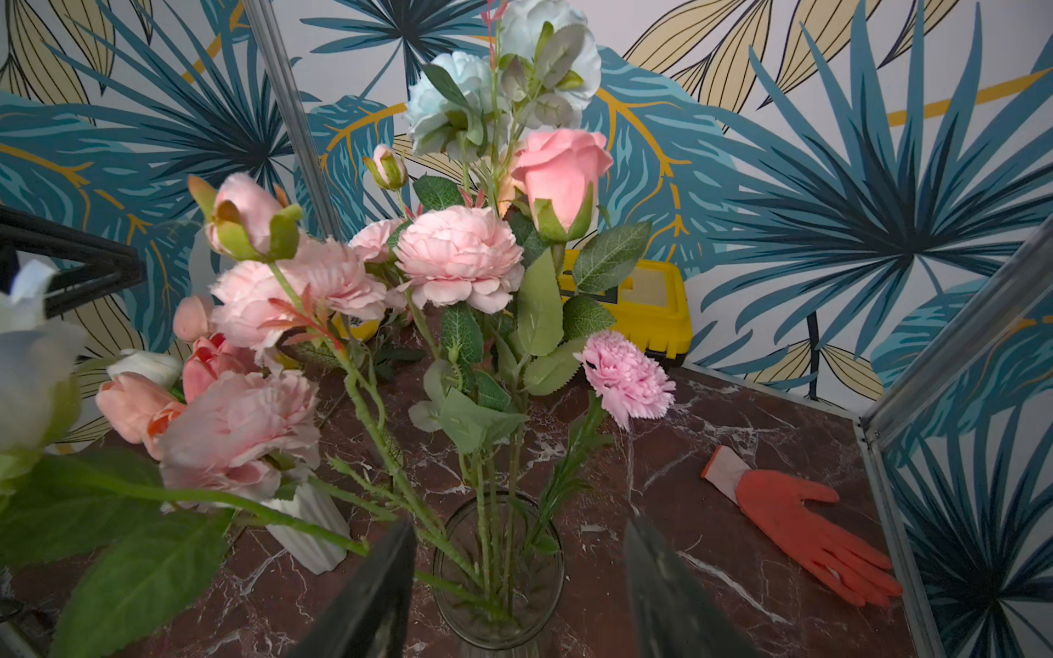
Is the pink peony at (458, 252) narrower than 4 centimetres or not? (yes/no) No
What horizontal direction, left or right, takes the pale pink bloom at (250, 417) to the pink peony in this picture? Right
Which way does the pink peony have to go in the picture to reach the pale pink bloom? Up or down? Down
